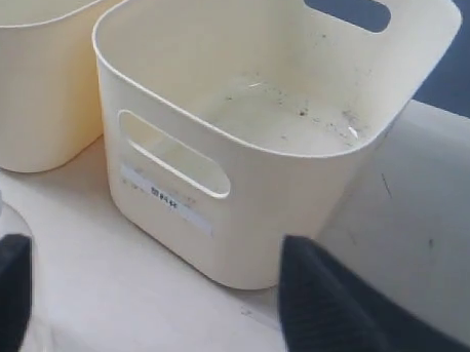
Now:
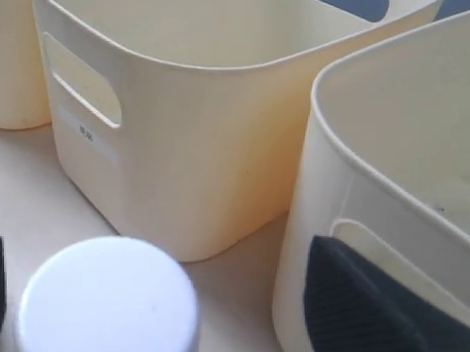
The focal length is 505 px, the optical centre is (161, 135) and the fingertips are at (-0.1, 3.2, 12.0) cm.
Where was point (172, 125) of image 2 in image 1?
[6, 71]
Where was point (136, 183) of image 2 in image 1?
out of view
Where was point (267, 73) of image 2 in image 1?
[64, 23]
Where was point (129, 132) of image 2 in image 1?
out of view
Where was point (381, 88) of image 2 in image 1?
[151, 22]
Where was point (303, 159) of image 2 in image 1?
[99, 81]
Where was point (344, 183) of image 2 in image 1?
[115, 88]
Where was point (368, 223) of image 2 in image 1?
[132, 109]
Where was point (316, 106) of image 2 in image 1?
[95, 44]
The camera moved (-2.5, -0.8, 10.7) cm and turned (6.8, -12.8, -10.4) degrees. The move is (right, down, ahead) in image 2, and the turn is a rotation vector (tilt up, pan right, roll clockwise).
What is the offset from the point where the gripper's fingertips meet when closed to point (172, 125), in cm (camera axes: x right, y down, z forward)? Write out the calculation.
Same point in image 1: (6, 71)
Lens distortion: small
Without the rotation = (6, 71) rotated by (-6.8, 12.8, 10.4) degrees = (132, 117)
Disparity in x = 132 − 172 = -40 px
Pixels from centre = 132 − 161 = -29 px
Depth = (focal length × move right − pixels from centre × move ahead) / disparity = (505 × (-2.5) − (-29) × 10.7) / (-40) = (-1262.5 − (-310.3)) / (-40) = -952.2 / (-40) = 23.8 cm
Right of the camera = (x − centre x) × depth / focal length = (172 − 161) × 23.8 / 505 = 0.5 cm
Down from the camera = (y − centre y) × depth / focal length = (125 − 135) × 23.8 / 505 = -0.5 cm
From the fingertips = (right, down, depth) − fingertips = (0.5, -0.5, 23.8) − (-0.1, 3.2, 12.0) = (0.6, -3.7, 11.8) cm
Between the fingers? no
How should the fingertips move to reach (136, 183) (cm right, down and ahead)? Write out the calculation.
Same point in image 1: out of view, so can't triangulate
Depth by eye ≈ 26.9 cm
Right of the camera = (x − centre x) × depth / focal length = (136 − 161) × 26.9 / 505 = -1.3 cm
Down from the camera = (y − centre y) × depth / focal length = (183 − 135) × 26.9 / 505 = 2.6 cm
From the fingertips = (right, down, depth) − fingertips = (-1.3, 2.6, 26.9) − (-0.1, 3.2, 12.0) = (-1.2, -0.6, 14.9) cm
Between the fingers? no
